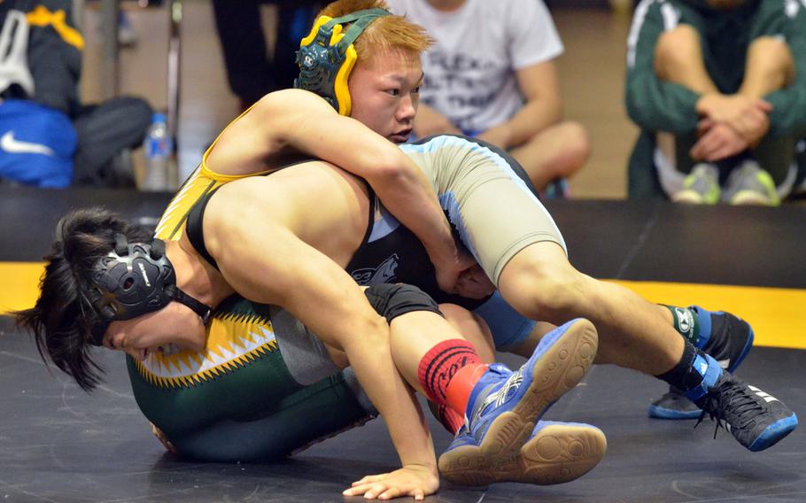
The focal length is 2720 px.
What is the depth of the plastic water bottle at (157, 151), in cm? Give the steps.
Endpoints: (158, 112), (156, 191)
Physical size ≈ 33.2 cm
Size in pixels = √((158 - 156)² + (191 - 112)²) = 79 px
Distance = focal length × physical size / size in pixels = 2720 × 33.2 / 79 = 1143.1 cm
